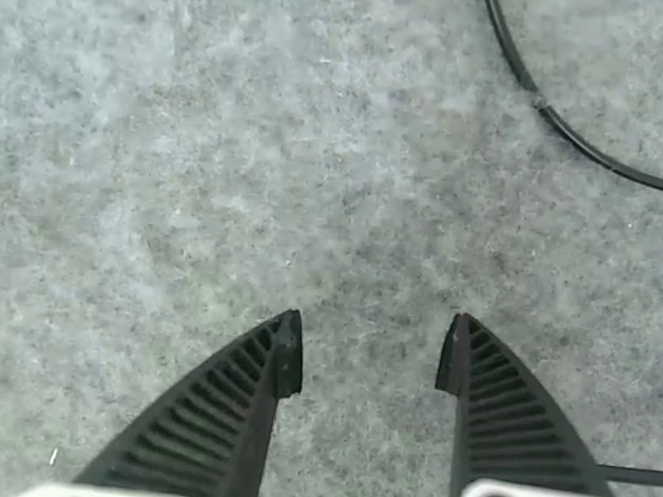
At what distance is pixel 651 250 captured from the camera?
159 mm

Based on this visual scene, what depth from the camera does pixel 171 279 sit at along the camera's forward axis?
15.4 centimetres

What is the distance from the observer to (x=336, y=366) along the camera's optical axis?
0.15m

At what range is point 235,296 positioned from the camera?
0.505ft

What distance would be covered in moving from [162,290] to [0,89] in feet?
0.25

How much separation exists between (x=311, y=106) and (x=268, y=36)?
0.03m

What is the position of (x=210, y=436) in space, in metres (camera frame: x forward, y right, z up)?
(0.086, -0.019, -0.030)

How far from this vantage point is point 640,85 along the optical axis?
163 millimetres

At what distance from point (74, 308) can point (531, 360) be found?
130mm

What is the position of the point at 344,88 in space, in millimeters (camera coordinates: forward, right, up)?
(160, 4, 47)

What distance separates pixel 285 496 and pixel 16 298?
0.307 ft

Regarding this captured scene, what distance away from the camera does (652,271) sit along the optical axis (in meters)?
0.16

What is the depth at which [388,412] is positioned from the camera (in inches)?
6.02

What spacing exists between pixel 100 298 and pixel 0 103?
6.4 centimetres

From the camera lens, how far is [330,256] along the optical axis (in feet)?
0.51

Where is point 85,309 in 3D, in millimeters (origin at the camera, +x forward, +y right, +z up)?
(153, -69, -17)

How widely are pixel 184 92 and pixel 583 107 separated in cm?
11.8

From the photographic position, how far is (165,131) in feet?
0.52
